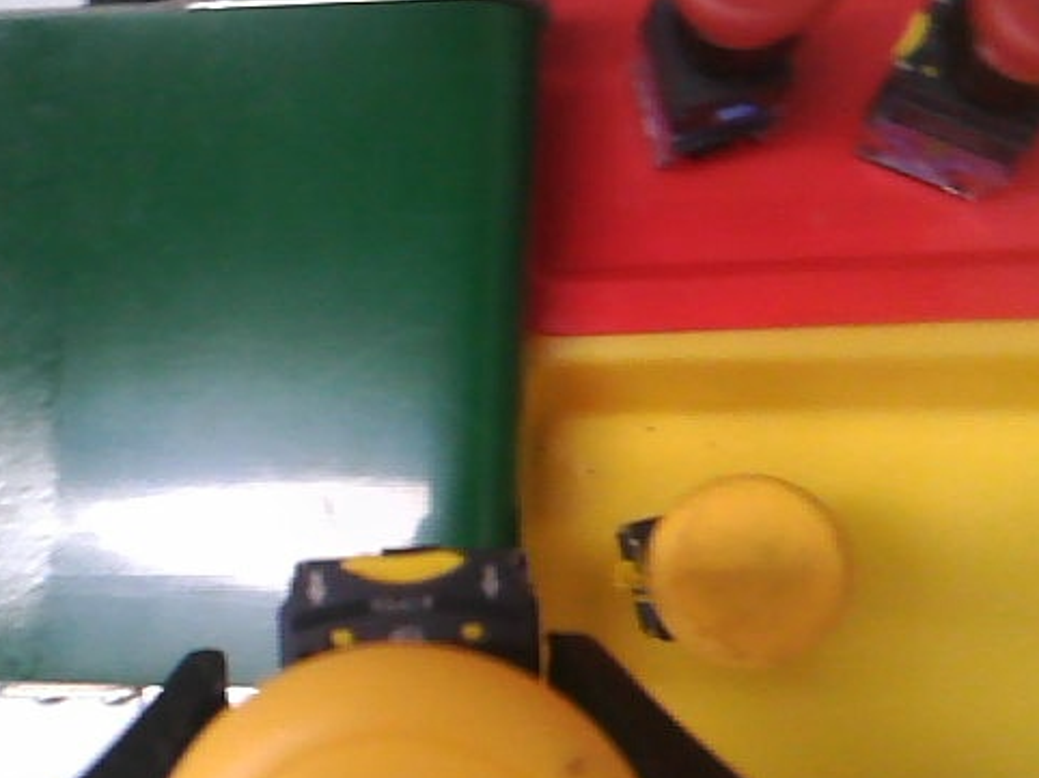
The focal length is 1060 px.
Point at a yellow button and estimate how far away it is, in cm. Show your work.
Pixel: (749, 552)
Edge pixels: (647, 570), (848, 570)
Span in the image = 848 - 647 = 201 px
True span ≈ 3.7 cm
Depth = focal length × true span / span in the image = 1060 × 3.7 / 201 = 19.5 cm
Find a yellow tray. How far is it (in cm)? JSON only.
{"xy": [917, 742], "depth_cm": 26.9}
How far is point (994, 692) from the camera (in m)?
0.27
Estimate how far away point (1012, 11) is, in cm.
21.5
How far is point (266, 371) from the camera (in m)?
0.23
